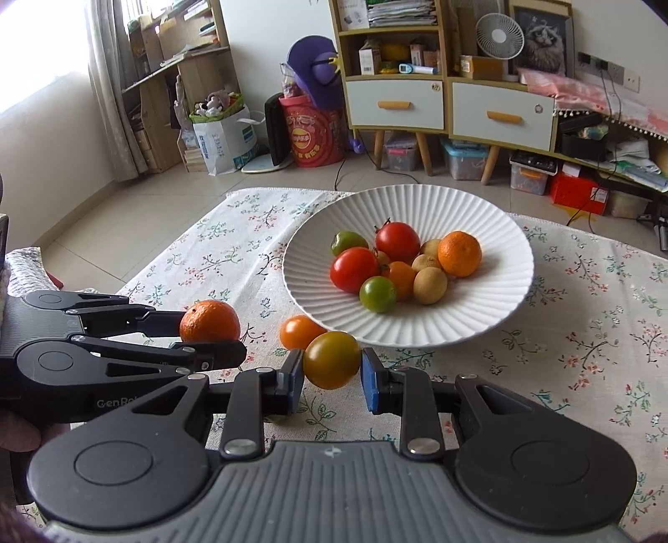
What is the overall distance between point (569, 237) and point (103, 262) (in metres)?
1.529

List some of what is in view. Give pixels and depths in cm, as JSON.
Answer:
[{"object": "yellow-green tomato", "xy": [332, 359], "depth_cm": 13.2}]

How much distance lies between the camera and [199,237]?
0.406 meters

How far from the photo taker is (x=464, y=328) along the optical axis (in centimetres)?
18.4

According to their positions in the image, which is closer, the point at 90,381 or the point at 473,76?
the point at 90,381

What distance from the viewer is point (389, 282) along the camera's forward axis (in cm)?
22.0

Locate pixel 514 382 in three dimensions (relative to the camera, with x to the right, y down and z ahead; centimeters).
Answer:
(13.1, 7.0, 18.7)

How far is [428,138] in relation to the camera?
1070 mm

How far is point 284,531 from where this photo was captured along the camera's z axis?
35 millimetres

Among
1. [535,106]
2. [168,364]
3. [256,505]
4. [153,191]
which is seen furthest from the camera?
[153,191]

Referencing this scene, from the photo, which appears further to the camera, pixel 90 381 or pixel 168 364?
pixel 168 364

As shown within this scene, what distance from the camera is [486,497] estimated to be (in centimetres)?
3.9

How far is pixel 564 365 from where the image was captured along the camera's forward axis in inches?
7.28

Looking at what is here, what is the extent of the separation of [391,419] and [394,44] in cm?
127.5

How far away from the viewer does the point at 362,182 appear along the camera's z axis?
46.15 inches

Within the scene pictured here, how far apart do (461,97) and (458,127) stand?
117mm

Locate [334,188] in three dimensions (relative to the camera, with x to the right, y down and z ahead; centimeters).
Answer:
(1.0, -37.1, 116.8)

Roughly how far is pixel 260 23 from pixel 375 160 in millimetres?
964
